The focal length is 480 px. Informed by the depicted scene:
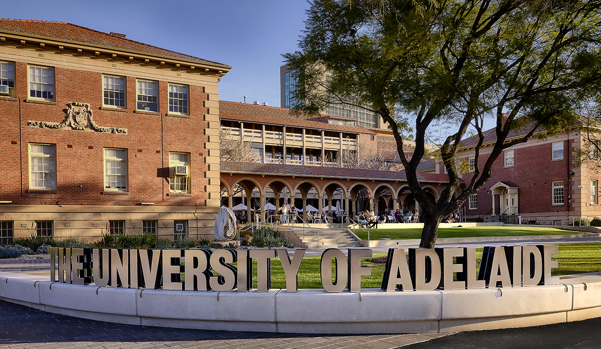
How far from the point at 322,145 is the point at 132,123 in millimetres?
42051

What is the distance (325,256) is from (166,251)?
2.66 metres

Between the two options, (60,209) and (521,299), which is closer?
(521,299)

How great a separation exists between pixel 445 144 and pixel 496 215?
1442 inches

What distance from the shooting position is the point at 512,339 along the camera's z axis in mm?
6523

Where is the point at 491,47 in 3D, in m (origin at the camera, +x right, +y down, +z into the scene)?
(4.66, -3.09, 11.60)

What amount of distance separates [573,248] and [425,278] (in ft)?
48.7

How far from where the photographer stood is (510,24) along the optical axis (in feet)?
38.5

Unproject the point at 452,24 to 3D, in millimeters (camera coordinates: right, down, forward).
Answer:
(3648, -3600, 11398)

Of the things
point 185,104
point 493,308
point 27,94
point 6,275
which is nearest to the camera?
point 493,308

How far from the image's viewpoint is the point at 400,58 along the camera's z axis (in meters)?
11.4

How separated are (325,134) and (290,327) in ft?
198

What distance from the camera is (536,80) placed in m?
12.4

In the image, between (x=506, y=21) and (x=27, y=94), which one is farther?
(x=27, y=94)

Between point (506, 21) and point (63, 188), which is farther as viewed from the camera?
point (63, 188)

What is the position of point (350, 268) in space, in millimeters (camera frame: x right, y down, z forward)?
(754, 1423, 7184)

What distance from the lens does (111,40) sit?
23.2 meters

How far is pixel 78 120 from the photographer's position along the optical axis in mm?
21125

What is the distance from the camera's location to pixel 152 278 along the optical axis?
7.65m

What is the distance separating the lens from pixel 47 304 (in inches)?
339

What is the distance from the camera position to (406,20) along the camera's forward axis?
34.9ft

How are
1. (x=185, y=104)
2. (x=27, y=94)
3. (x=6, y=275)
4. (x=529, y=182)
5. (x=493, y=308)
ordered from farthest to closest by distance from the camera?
(x=529, y=182), (x=185, y=104), (x=27, y=94), (x=6, y=275), (x=493, y=308)

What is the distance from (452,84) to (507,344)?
6397 millimetres
